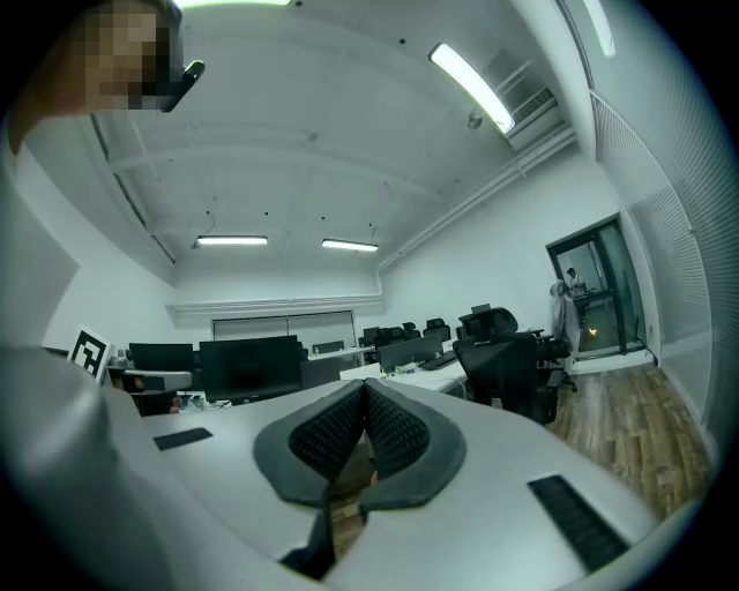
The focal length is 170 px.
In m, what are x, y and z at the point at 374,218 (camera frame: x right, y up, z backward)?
(0.143, 1.569, -3.566)

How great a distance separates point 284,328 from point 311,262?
1.83m

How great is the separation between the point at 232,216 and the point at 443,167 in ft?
12.51

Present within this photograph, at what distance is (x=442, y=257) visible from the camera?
3.39 meters

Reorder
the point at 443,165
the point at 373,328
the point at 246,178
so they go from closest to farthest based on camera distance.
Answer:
1. the point at 246,178
2. the point at 443,165
3. the point at 373,328

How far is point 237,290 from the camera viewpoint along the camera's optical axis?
3480 millimetres

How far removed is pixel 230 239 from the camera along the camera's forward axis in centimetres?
231.8

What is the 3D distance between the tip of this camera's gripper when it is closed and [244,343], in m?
1.13

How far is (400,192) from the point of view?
2908 mm

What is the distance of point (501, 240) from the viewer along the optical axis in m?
2.36

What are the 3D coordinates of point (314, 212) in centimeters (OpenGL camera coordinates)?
(-102.2, 151.1, -309.1)

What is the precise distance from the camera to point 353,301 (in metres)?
4.68

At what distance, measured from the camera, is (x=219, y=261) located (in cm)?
337.0

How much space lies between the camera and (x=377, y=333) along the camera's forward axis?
167.74 inches

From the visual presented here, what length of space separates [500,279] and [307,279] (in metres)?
4.18

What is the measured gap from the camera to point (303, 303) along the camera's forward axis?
3.78 m

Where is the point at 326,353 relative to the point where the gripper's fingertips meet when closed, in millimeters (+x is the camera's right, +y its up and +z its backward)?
(-968, -1399, -3762)

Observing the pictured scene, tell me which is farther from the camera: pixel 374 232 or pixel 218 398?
pixel 374 232

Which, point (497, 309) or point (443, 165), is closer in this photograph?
point (497, 309)

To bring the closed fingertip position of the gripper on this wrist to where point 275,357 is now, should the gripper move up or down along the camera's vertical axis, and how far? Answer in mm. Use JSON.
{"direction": "down", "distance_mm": 362}

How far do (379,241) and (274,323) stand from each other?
3.38 metres

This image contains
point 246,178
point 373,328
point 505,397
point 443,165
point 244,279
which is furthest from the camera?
point 373,328

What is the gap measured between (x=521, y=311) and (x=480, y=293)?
742 millimetres

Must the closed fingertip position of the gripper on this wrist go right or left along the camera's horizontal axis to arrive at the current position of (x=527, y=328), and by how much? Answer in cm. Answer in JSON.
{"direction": "right", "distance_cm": 240.1}

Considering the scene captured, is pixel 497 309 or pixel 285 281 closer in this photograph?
pixel 497 309

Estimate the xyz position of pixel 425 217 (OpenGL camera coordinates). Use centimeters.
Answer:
(132.1, 170.6, -371.4)

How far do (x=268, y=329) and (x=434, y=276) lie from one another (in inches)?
158.66
